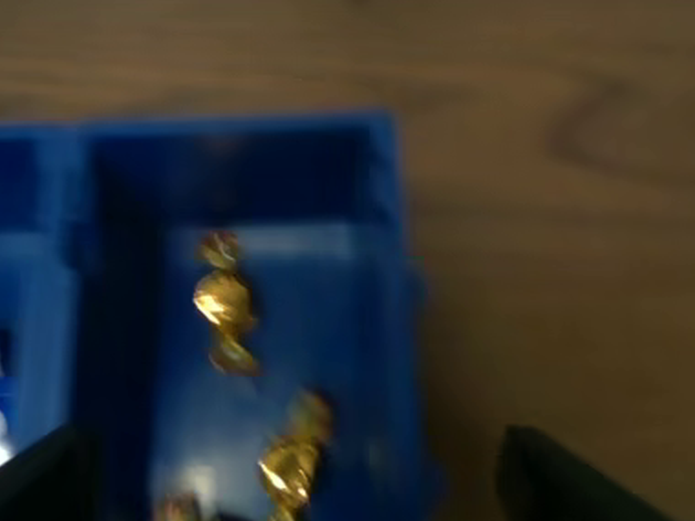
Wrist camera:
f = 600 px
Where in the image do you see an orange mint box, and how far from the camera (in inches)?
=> I can't find the orange mint box in this picture.
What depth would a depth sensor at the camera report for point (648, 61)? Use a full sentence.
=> By my estimate, point (648, 61) is 11.5 inches from the camera.
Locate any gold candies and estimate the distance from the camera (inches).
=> (224, 306), 9.2 inches
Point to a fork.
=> I can't find the fork in this picture.
